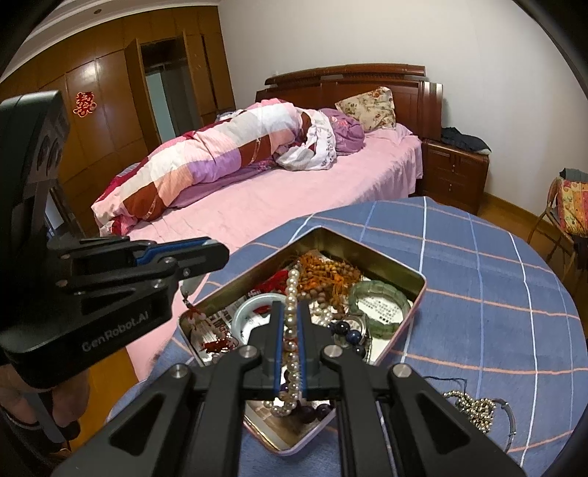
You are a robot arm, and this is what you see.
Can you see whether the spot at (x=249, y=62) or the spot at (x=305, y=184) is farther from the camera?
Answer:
spot at (x=249, y=62)
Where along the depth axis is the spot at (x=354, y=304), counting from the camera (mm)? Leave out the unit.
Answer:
211
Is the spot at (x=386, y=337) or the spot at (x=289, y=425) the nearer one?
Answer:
spot at (x=289, y=425)
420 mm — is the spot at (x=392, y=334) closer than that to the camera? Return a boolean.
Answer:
true
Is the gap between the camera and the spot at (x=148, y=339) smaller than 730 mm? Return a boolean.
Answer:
true
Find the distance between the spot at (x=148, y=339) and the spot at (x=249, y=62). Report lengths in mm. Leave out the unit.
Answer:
3145
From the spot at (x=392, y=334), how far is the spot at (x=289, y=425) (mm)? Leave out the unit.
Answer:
123
